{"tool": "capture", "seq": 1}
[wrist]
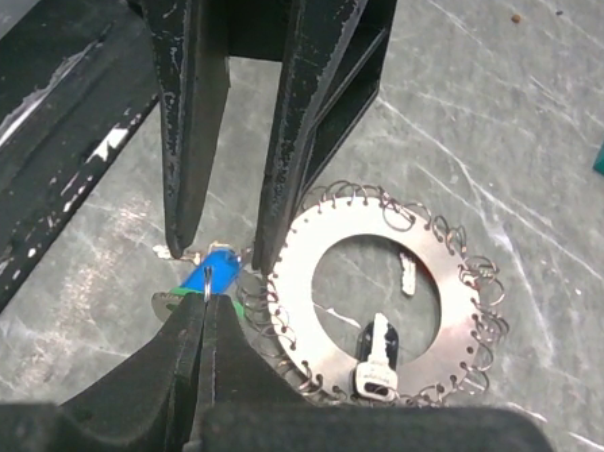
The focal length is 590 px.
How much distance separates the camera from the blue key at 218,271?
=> 356mm
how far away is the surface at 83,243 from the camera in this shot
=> 345mm
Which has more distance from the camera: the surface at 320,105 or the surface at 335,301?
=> the surface at 335,301
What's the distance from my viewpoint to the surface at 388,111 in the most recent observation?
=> 468mm
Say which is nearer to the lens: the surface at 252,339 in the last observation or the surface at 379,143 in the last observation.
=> the surface at 252,339 in the last observation
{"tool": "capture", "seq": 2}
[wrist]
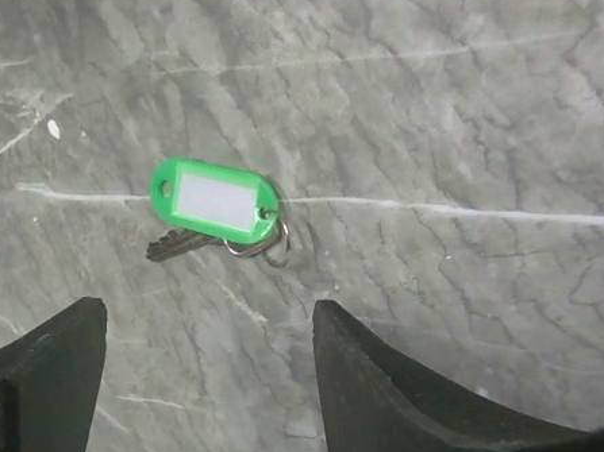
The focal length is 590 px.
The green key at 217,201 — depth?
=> 183mm
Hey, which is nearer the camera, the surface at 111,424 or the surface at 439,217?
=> the surface at 439,217
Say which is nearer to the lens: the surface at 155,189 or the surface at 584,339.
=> the surface at 584,339
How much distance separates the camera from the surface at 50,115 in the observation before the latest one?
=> 379mm
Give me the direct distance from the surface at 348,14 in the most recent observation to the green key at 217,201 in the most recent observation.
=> 66mm
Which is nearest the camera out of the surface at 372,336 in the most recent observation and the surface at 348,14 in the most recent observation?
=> the surface at 372,336 in the most recent observation
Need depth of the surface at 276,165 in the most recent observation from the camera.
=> 178mm
